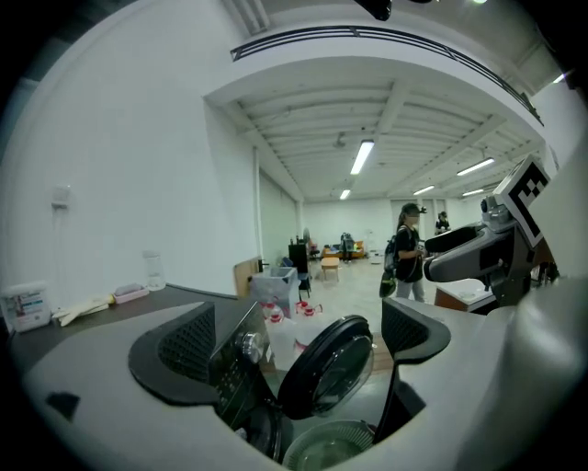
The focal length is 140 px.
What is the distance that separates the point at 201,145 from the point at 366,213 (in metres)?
5.366

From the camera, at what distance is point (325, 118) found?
1.622 m

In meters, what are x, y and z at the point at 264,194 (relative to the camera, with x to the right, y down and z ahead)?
(-0.666, -0.808, 2.658)

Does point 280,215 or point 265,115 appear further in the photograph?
point 280,215

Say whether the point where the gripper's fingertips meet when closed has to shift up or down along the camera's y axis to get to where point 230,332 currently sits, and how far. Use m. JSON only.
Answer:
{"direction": "down", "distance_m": 0.112}

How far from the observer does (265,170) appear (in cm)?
276.3

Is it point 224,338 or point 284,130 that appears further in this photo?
point 284,130

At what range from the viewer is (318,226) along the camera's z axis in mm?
5237

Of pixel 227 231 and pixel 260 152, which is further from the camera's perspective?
pixel 260 152

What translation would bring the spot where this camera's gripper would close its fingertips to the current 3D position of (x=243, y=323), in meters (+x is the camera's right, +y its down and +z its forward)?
(-0.112, 0.115, 0.119)

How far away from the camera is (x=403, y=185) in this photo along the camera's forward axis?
3.887m

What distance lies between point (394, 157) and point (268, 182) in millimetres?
2910

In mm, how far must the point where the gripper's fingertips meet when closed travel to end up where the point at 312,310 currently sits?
1024

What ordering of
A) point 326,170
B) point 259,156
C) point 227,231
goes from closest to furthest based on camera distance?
point 227,231, point 259,156, point 326,170

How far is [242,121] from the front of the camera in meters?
1.413

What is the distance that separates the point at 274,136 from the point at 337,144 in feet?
3.494

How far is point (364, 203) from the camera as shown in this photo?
5061mm

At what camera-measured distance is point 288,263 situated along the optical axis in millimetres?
2826

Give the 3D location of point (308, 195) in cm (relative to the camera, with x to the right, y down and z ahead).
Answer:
(40.4, -151.0, 515.5)

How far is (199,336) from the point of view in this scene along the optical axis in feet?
0.217

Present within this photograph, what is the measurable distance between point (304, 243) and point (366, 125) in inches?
98.29

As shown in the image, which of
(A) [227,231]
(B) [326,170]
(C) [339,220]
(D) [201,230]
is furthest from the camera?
(C) [339,220]

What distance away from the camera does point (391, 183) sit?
13.418 feet

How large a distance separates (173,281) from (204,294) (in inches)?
26.65

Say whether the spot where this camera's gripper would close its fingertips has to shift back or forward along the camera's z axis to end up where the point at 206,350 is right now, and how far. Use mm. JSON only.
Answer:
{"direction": "back", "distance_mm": 42}

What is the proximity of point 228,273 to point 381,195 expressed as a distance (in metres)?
5.851

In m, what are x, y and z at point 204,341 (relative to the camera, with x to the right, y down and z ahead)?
(-0.062, 0.072, 0.069)
